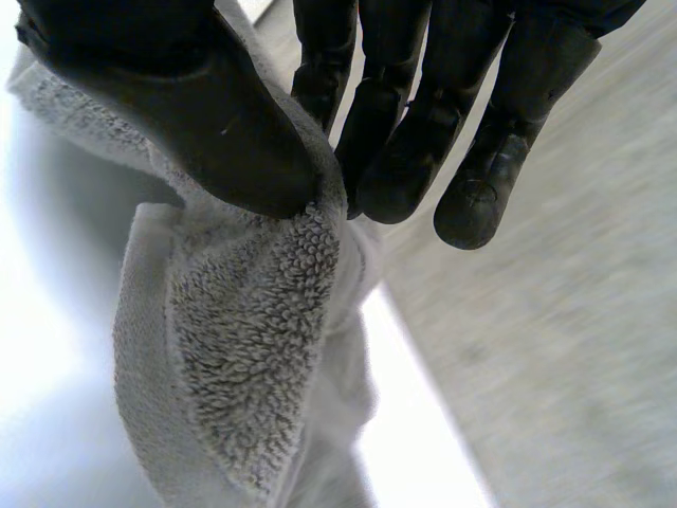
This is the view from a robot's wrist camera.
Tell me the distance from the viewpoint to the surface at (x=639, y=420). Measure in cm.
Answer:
Roughly 43 centimeters.
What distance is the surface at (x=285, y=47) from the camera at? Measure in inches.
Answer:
Roughly 32 inches.
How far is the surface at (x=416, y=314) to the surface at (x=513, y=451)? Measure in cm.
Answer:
Roughly 20 centimeters.
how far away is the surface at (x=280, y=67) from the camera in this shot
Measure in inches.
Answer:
Roughly 32 inches.
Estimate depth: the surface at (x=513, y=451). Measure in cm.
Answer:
Roughly 49 centimeters.
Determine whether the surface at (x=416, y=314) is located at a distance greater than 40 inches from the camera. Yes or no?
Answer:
No.
